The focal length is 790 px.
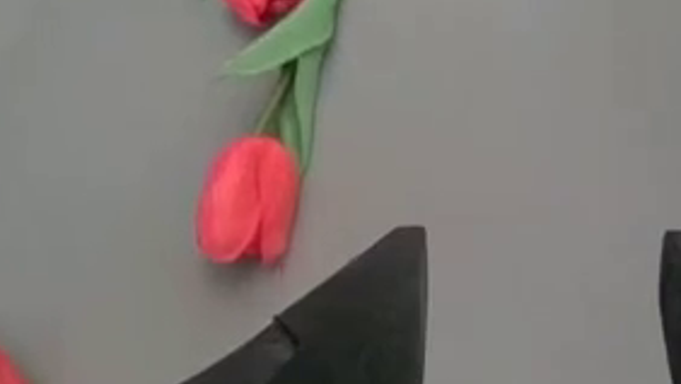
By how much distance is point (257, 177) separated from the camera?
269 millimetres

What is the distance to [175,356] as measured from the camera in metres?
0.27

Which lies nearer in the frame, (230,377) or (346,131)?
(230,377)

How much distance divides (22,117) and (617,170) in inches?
9.72

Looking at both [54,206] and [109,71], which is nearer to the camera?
[54,206]

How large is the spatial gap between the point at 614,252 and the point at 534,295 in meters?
0.03

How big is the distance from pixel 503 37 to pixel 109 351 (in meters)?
0.18

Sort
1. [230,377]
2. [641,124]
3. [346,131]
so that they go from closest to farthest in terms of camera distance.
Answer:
[230,377], [641,124], [346,131]

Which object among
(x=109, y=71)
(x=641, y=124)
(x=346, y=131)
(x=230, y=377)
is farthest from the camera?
(x=109, y=71)

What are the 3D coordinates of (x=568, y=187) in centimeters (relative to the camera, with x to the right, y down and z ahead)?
(7.9, -0.1, 26.2)

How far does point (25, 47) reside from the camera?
1.246ft

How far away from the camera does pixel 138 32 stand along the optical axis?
0.37 meters

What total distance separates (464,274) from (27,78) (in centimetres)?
22.2

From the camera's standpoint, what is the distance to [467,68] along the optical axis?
11.96 inches

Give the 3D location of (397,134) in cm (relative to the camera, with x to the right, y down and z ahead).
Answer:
(2.2, -2.2, 29.5)

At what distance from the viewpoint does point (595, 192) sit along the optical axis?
10.16 inches

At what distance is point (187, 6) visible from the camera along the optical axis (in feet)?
1.20

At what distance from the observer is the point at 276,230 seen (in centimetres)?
27.0

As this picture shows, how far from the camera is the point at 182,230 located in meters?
0.30

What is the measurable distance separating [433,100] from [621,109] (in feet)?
0.24

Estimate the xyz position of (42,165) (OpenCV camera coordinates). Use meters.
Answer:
(-0.116, -0.012, 0.334)

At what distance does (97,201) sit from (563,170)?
17.5cm
